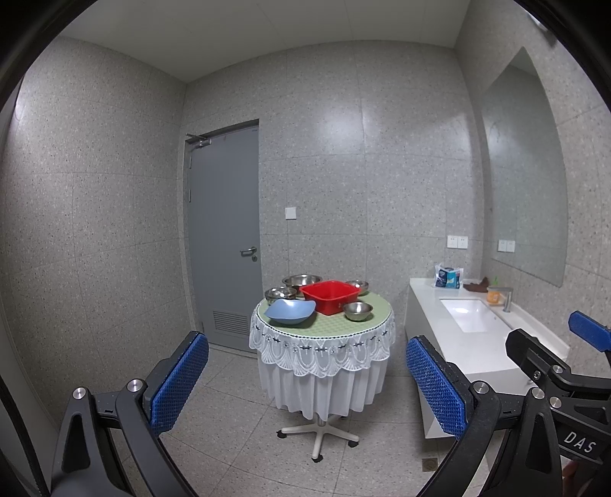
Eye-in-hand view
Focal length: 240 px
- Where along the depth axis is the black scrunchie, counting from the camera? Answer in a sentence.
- I can't tell, because I don't see any black scrunchie.
- depth from camera for the spot at (424, 237)
Answer in a sentence.
- The spot at (424, 237) lies at roughly 1.60 metres from the camera.
- How much distance separates the camera from the spot at (224, 87)? Answer in a sentence.
- The spot at (224, 87) is at a depth of 1.70 metres.
